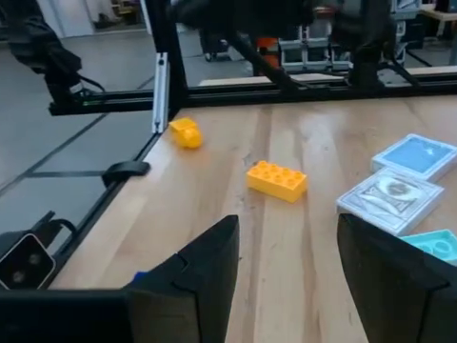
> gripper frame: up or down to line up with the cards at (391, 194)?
Down
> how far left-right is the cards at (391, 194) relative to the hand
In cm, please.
Right by 12.1cm
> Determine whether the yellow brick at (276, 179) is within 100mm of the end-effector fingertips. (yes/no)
No
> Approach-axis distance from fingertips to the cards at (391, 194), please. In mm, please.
181mm
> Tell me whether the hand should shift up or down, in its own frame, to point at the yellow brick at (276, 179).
Down
